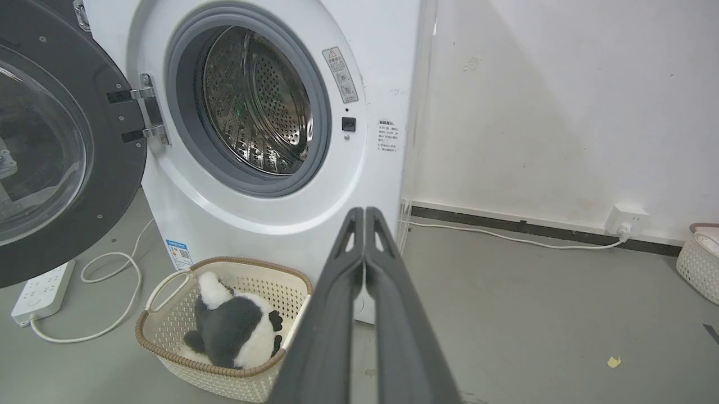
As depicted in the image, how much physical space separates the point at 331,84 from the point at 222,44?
0.300 meters

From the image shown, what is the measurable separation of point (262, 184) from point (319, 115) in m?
0.204

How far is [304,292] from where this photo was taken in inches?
23.56

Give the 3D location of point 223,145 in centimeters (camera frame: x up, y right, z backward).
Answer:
(12.2, -30.8, -63.4)

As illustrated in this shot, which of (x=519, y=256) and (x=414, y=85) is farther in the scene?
(x=519, y=256)

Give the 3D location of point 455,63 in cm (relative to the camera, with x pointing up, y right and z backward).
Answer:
(39.6, 28.5, -80.1)

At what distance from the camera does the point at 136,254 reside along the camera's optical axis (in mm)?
880

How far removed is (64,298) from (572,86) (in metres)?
1.516

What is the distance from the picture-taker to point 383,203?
0.469 m

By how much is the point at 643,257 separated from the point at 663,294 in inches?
7.02

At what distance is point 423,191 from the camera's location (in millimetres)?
1025

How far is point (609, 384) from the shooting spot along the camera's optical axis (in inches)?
21.01

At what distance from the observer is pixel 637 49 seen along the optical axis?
2.184ft

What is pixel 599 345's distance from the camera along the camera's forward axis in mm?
611

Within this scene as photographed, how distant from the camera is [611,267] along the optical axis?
82.9 cm

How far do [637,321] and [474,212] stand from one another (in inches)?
20.25

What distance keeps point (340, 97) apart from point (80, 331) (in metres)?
0.821

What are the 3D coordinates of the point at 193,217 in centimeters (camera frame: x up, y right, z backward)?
(-4.4, -38.1, -63.7)

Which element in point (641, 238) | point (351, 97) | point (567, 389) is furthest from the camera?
point (641, 238)

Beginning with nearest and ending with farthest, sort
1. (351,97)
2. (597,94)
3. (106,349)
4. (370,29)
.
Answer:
1. (370,29)
2. (351,97)
3. (106,349)
4. (597,94)

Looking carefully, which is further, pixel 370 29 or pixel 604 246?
pixel 604 246

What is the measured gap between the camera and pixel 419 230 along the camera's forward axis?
1.019 m

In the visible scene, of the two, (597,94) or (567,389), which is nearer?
(567,389)
